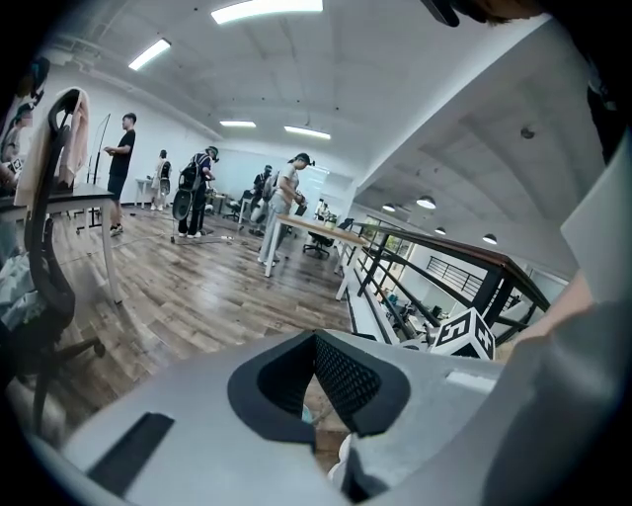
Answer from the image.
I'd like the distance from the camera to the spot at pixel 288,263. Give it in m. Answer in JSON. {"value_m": 2.414}
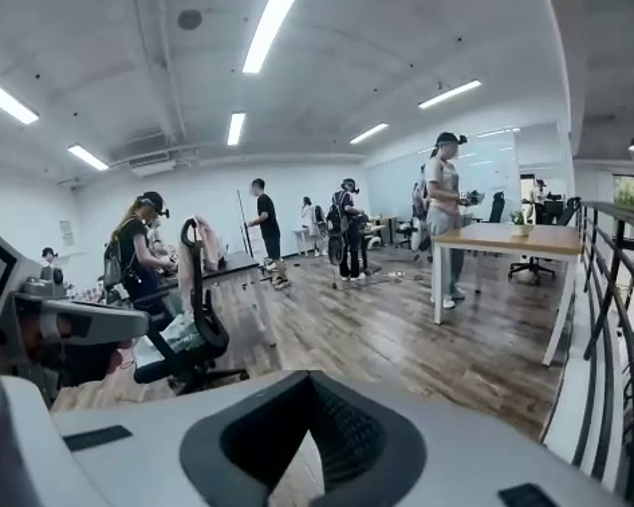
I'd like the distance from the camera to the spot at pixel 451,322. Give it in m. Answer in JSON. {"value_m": 1.539}
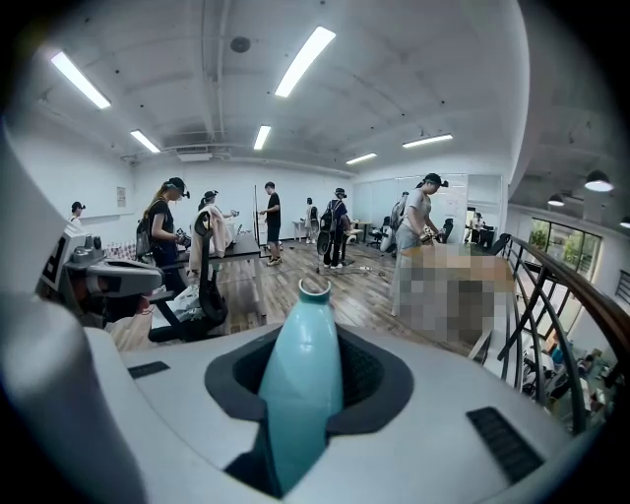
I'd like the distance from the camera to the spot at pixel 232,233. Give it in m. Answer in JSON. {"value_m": 1.642}
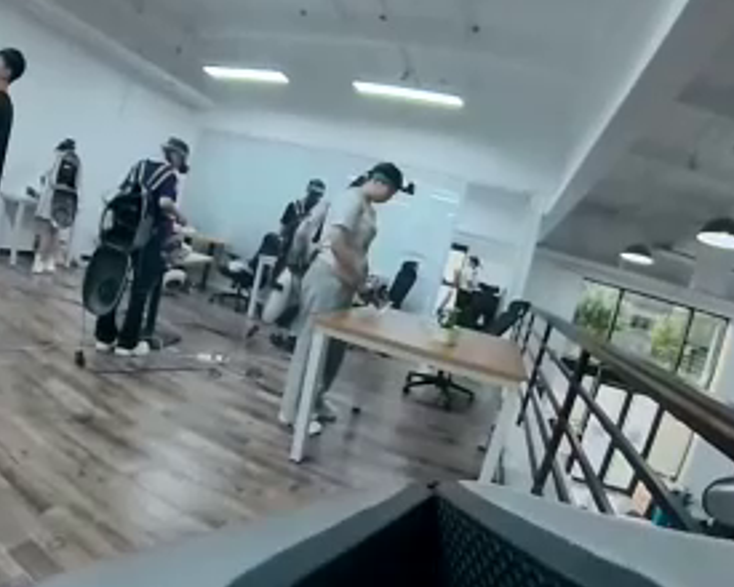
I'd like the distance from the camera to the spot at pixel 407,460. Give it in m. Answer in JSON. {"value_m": 2.246}
